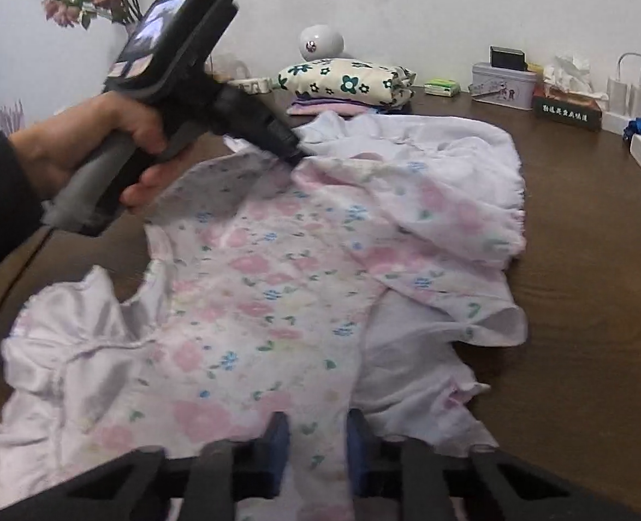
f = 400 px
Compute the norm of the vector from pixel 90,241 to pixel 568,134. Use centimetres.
55.1 centimetres or so.

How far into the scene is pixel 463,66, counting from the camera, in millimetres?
Roughly 646 millimetres.

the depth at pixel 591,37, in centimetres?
Its depth is about 48.5 centimetres.

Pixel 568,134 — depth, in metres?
0.428 metres from the camera.

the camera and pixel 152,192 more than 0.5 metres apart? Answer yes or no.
no

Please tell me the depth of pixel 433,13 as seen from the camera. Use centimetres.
61.9 centimetres, roughly.

